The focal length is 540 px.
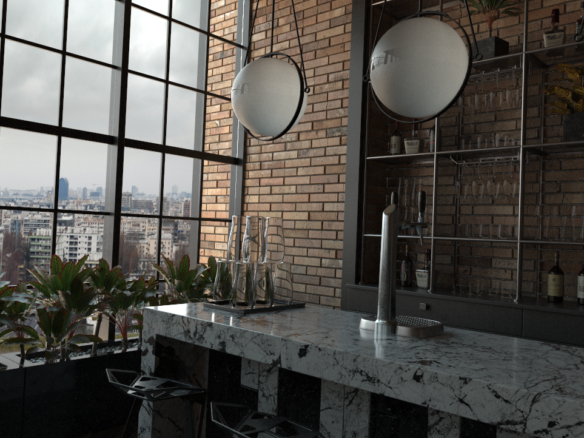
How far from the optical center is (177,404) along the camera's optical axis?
236 centimetres

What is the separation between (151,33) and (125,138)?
867 mm

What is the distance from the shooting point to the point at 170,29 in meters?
4.28

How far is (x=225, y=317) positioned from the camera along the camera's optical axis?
7.08ft

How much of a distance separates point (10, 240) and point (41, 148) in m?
0.63

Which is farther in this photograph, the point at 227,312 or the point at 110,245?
the point at 110,245

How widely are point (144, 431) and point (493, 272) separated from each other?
2498 mm

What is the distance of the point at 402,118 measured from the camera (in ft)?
13.8

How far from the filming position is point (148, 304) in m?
3.91

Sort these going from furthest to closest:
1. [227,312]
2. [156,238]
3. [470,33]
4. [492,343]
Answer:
[156,238] > [470,33] > [227,312] > [492,343]

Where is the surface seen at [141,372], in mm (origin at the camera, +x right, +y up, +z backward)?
(-653, -665, -2337)

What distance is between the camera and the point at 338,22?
4.17 m

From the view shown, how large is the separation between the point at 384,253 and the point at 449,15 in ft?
9.03

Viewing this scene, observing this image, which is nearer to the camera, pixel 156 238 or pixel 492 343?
pixel 492 343

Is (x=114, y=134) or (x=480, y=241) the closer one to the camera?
(x=480, y=241)

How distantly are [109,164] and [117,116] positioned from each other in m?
0.35

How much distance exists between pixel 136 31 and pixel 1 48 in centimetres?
102

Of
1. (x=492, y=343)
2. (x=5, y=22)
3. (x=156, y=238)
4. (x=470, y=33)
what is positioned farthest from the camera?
(x=156, y=238)

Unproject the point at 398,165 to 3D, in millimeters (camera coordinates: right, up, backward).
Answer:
(838, 421, -4221)

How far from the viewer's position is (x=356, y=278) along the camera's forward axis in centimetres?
396

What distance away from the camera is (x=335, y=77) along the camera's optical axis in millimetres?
4170

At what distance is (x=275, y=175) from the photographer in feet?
14.9

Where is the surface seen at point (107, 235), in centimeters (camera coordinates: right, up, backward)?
(-134, -12, -391)
